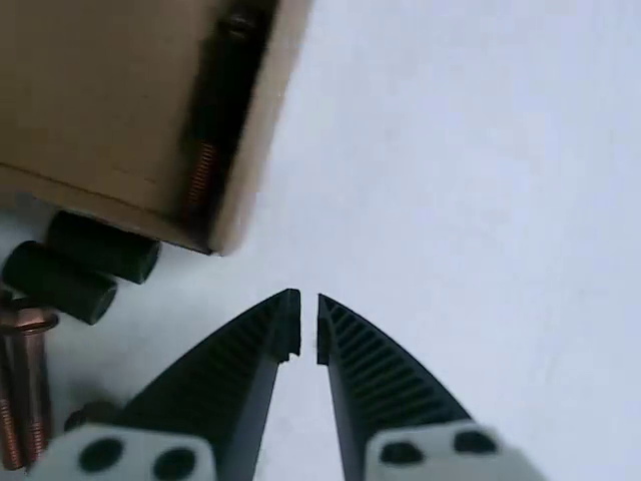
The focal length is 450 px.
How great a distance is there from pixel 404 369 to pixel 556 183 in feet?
0.406

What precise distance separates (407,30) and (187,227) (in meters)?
0.113

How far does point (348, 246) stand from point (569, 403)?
0.382ft

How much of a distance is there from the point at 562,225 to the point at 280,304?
0.414 feet

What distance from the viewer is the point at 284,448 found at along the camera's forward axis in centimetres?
18.5

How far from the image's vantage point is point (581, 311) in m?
0.189

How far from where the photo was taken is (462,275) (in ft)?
0.603

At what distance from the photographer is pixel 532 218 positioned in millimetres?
184

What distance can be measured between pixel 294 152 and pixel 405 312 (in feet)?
0.254

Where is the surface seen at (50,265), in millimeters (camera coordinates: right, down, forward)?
(-97, 8, 157)

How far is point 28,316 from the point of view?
16.1cm

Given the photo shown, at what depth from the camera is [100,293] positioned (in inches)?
6.34

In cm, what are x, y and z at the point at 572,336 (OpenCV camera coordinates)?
(10.2, 4.0, 19.0)

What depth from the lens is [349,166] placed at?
0.177 metres

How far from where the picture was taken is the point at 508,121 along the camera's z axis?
180 millimetres

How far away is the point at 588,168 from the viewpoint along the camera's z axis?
0.606ft

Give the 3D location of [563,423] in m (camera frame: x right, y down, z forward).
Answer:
(0.100, 0.078, 0.193)
